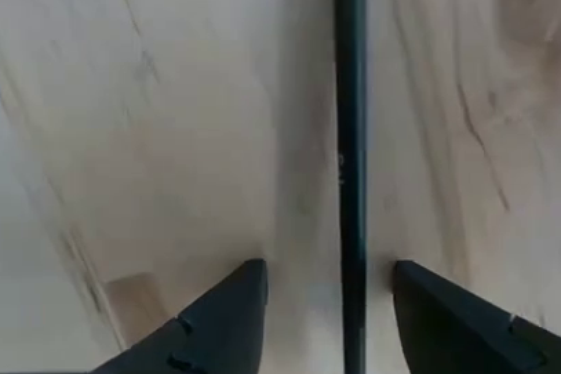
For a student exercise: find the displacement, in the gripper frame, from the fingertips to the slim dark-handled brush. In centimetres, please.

right by 0.2 cm, up by 0.9 cm and back by 1.1 cm

